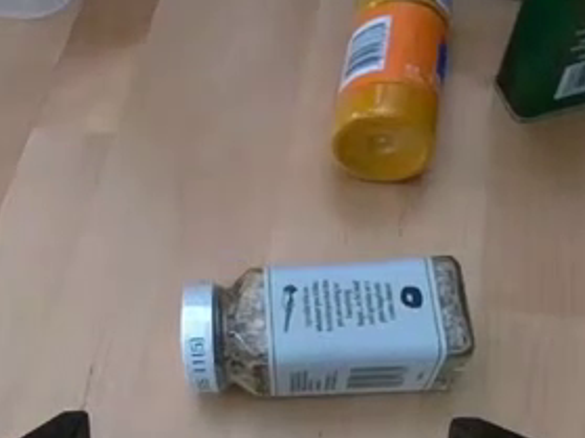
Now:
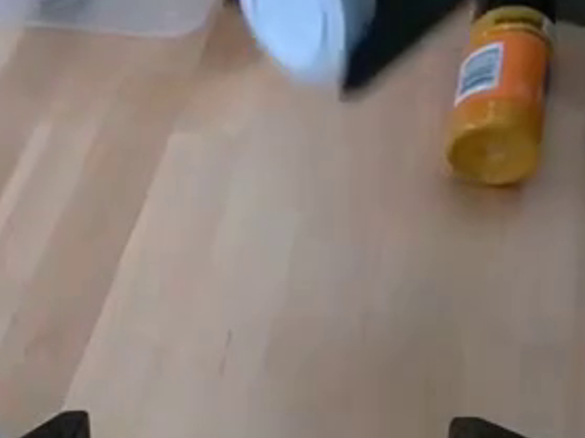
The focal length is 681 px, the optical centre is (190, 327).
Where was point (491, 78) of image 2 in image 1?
[378, 58]
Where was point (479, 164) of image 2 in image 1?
[368, 159]
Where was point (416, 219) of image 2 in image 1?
[302, 223]
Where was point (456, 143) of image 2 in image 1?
[342, 135]
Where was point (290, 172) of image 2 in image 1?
[162, 173]
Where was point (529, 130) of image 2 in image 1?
[422, 118]
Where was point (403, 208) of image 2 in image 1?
[288, 211]
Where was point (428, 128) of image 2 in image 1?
[317, 116]
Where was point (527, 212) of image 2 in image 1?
[425, 211]
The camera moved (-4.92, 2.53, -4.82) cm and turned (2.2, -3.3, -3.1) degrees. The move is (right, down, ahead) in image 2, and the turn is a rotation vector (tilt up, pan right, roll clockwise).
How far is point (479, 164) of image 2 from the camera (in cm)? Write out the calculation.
Same point in image 1: (368, 159)
Lens distortion: small
Without the rotation = (368, 159) rotated by (-2.2, 3.3, 3.1) degrees = (417, 195)
Parallax in x = 417 − 479 = -62 px
Pixels from centre = 417 − 190 = 227 px
Depth = (focal length × move right − pixels from centre × move ahead) / parallax = (681 × (-4.92) − 227 × (-4.82)) / (-62) = (-3350.52 − (-1094.14)) / (-62) = -2256.38 / (-62) = 36.4 cm
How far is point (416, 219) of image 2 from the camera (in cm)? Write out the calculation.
Same point in image 1: (302, 223)
Lens distortion: small
Without the rotation = (302, 223) rotated by (-2.2, 3.3, 3.1) degrees = (347, 256)
Parallax in x = 347 − 416 = -69 px
Pixels from centre = 347 − 190 = 157 px
Depth = (focal length × move right − pixels from centre × move ahead) / parallax = (681 × (-4.92) − 157 × (-4.82)) / (-69) = (-3350.52 − (-756.74)) / (-69) = -2593.78 / (-69) = 37.6 cm
